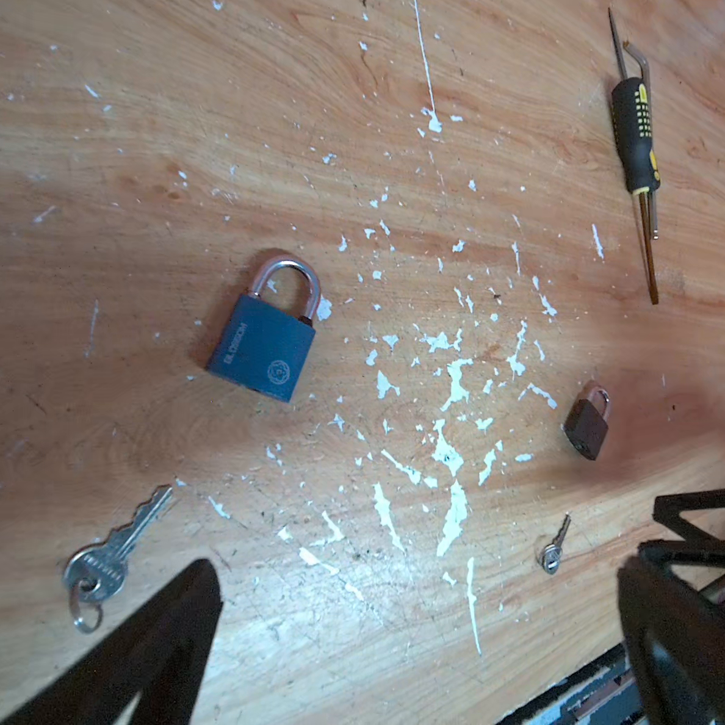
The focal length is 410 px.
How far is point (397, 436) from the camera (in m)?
0.23
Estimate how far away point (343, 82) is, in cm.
23.5
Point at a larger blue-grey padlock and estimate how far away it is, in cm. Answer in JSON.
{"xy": [260, 354], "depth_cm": 18.0}
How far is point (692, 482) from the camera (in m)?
0.39
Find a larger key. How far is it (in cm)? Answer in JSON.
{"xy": [97, 566], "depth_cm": 15.4}
